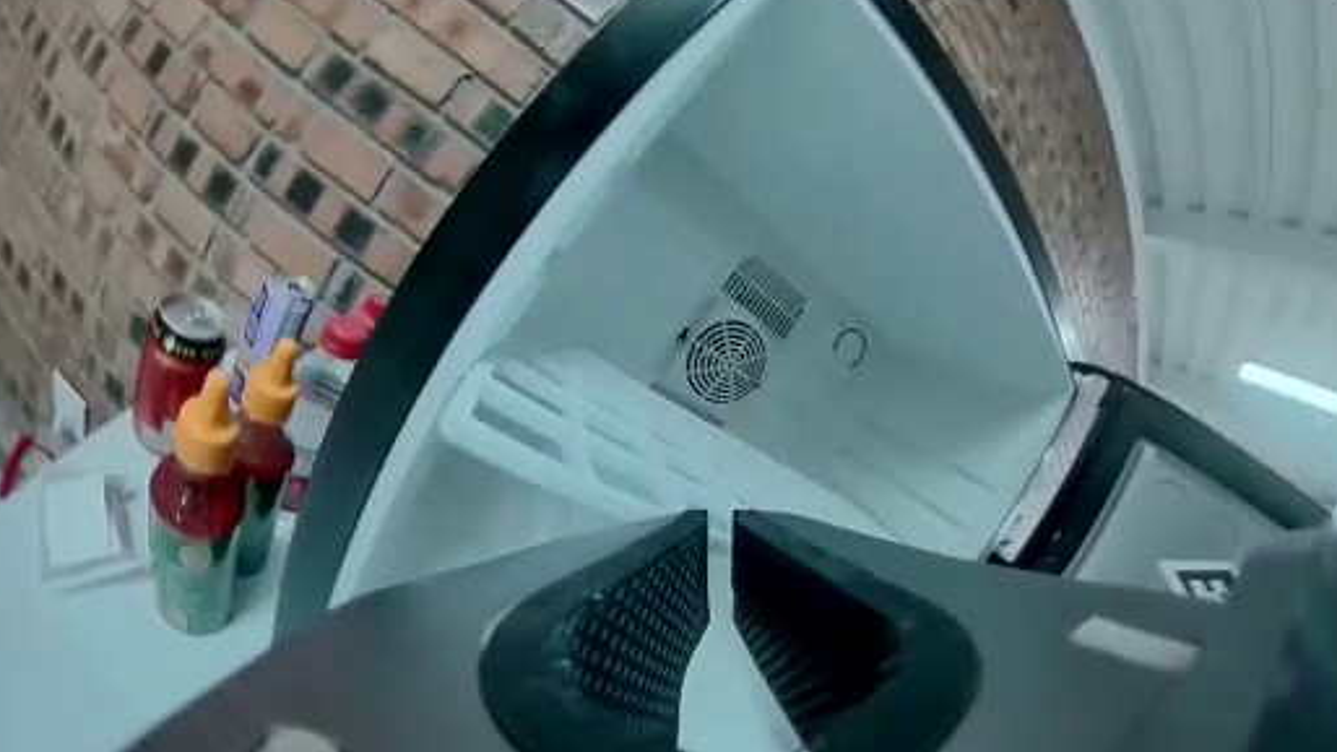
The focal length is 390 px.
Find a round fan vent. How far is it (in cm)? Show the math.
Location: (721, 362)
Edge pixels: (687, 372), (764, 349)
Size in pixels = √((764 - 687)² + (372 - 349)²) = 80 px
Real size ≈ 7.7 cm
Distance = focal length × real size / size in pixels = 390 × 7.7 / 80 = 37.5 cm
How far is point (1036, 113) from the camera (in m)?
0.711
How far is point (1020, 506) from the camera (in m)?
0.252
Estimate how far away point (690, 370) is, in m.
0.348
